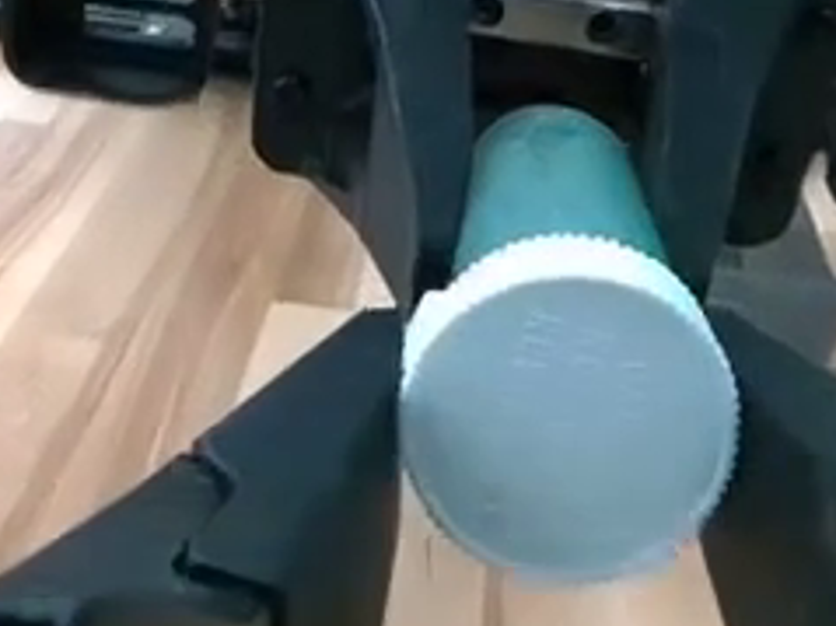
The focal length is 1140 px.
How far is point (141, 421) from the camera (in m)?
0.383
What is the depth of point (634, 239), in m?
0.101
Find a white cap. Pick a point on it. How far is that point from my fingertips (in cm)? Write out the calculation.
Where the fingertips would meet: at (564, 368), depth ≈ 11.0 cm
White cap: at (571, 393), depth ≈ 8.8 cm
Forward = object depth - fingertip depth = 8.8 - 11.0 = -2.2 cm
Right of the fingertips ≈ -0.1 cm
Down from the fingertips ≈ -0.2 cm
Total distance = √(forward² + right² + down²) = √((-2.2)² + (-0.1)² + (-0.2)²) = 2.2 cm
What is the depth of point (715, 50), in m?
0.147
